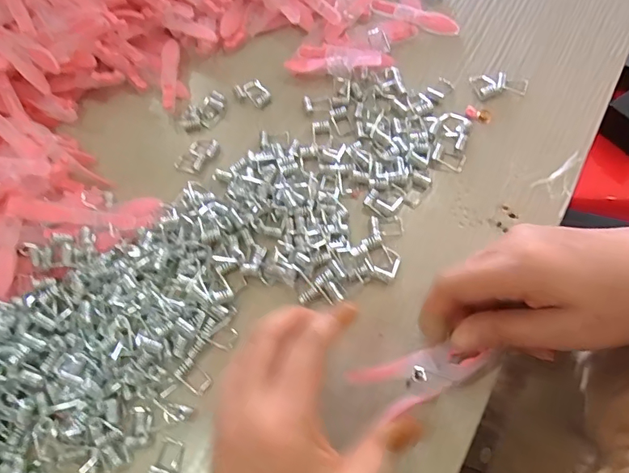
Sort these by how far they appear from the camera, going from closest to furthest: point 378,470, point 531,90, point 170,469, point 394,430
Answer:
point 378,470 → point 394,430 → point 170,469 → point 531,90

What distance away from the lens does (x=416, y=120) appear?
347 millimetres

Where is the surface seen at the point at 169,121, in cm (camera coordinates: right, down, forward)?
(-12.3, -9.7, 39.0)

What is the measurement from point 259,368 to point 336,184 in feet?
0.518

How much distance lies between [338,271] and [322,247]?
0.78 inches

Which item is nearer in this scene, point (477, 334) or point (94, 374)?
point (477, 334)

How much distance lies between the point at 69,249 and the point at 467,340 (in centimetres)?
26.3

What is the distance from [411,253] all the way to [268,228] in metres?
0.099

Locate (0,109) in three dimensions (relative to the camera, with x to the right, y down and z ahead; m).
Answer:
(-0.260, -0.105, 0.381)

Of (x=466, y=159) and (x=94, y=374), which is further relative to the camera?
(x=466, y=159)

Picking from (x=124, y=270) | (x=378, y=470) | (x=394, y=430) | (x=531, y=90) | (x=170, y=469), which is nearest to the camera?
(x=378, y=470)

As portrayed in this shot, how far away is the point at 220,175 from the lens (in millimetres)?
349

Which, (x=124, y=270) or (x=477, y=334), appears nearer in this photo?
(x=477, y=334)

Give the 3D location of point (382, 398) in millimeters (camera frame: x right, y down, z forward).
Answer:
(39, 92, 262)

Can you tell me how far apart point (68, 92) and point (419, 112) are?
0.302 meters

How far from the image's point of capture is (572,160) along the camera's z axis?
12.52 inches

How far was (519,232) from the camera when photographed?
0.756ft

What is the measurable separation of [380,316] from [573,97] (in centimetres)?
22.2

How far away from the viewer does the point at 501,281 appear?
0.721ft

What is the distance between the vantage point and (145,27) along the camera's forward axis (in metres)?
0.415

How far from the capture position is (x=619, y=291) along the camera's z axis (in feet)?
0.667

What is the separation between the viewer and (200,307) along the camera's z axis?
0.298m

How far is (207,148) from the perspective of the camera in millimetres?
366
